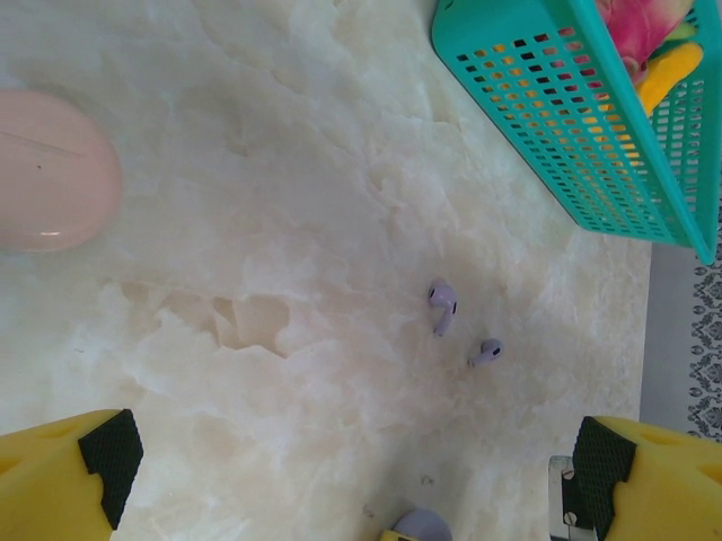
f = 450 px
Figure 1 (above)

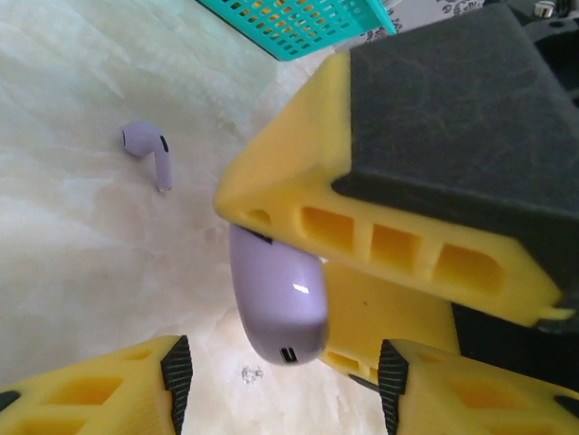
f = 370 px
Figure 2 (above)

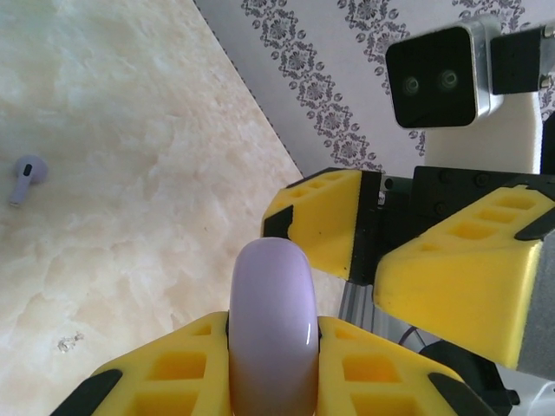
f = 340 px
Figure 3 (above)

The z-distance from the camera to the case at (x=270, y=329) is 69 millimeters.
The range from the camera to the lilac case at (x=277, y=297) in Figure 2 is 76 millimeters.
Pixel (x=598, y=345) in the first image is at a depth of 483 millimeters.
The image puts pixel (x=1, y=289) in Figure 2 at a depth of 103 millimeters.
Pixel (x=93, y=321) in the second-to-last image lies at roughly 120 millimeters from the camera.
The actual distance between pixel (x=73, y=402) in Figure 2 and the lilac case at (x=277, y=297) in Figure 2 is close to 43 millimeters.
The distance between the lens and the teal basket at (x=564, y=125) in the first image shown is 302 millimeters.
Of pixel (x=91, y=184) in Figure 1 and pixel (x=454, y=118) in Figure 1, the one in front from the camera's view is pixel (x=91, y=184) in Figure 1.
